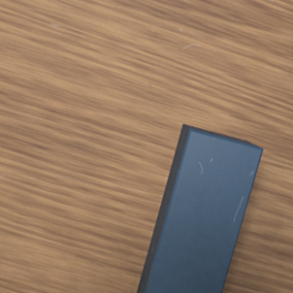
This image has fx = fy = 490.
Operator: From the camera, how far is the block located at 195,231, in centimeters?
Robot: 22.2
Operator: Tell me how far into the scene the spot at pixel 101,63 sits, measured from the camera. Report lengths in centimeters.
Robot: 25.0
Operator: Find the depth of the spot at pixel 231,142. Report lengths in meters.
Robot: 0.218
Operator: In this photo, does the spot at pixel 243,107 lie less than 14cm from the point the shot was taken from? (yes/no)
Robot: no
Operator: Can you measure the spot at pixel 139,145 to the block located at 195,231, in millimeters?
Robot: 58
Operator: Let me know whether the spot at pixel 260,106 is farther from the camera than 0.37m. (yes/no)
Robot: no
